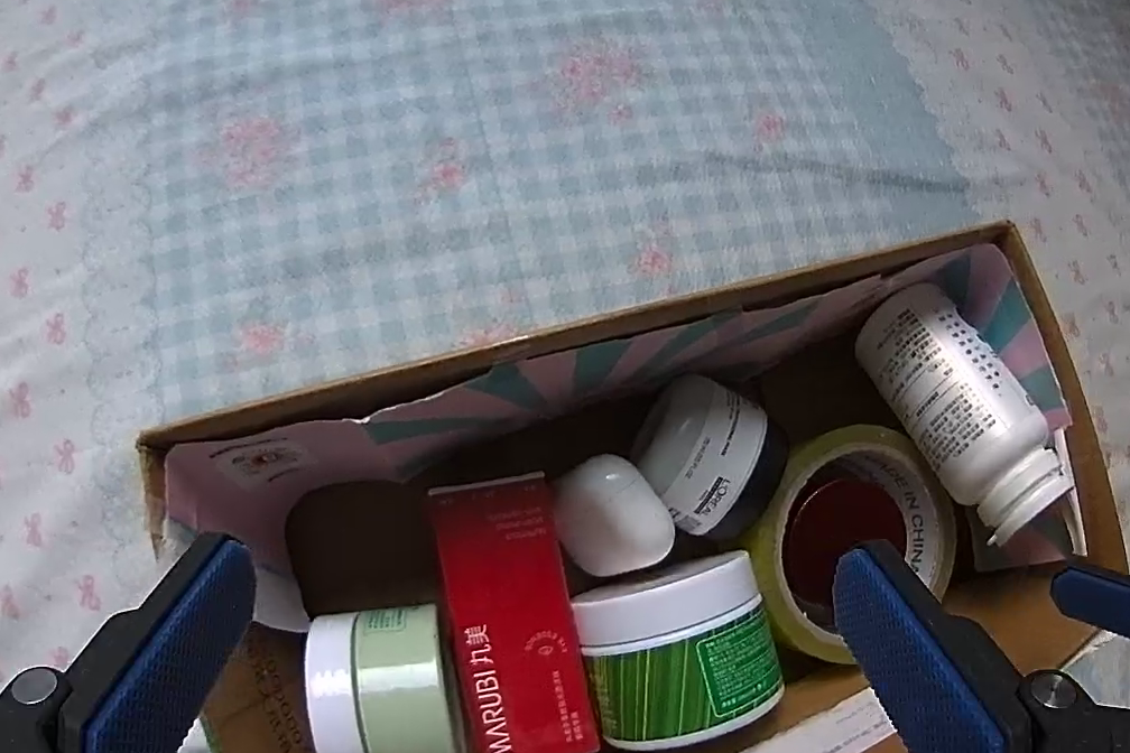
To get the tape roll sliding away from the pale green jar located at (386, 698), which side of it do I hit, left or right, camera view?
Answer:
Left.
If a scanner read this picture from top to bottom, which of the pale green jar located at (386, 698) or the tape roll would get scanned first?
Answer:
The tape roll.
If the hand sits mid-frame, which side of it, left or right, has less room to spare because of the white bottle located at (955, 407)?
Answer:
Right.
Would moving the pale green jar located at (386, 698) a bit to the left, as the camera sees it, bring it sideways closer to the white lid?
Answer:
No.
